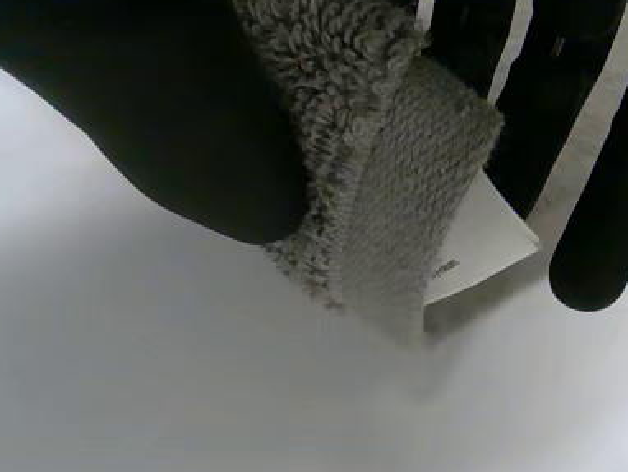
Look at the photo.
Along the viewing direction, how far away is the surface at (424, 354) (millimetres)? 253 mm.
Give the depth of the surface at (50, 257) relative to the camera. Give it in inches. 9.4 in.
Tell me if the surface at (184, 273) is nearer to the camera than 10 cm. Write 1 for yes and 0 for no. 0
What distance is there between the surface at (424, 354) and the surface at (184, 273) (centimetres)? 9.7 cm.
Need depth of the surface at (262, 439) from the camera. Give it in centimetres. 23.9 cm.
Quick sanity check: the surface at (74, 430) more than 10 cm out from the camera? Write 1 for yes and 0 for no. 1
